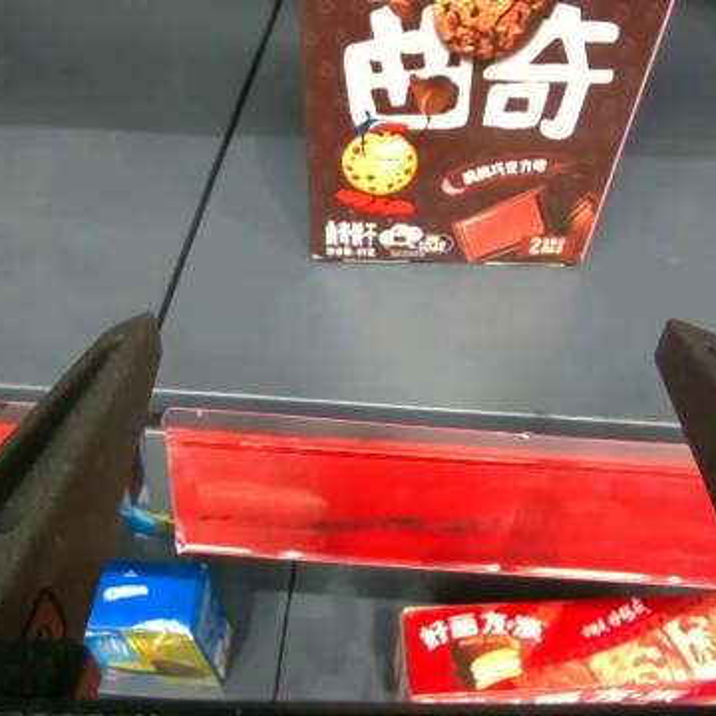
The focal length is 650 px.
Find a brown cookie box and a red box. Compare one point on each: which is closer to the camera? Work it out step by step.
Brown cookie box: pixel (478, 120), depth: about 18.4 cm
Red box: pixel (591, 647), depth: about 45.5 cm
Compare the depths: 18.4 < 45.5
Answer: brown cookie box
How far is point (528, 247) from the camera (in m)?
0.22
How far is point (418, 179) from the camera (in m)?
0.20
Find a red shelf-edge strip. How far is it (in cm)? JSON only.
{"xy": [530, 508], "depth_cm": 18.8}
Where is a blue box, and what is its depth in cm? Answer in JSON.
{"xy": [160, 619], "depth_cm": 52.1}
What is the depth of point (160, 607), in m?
0.53
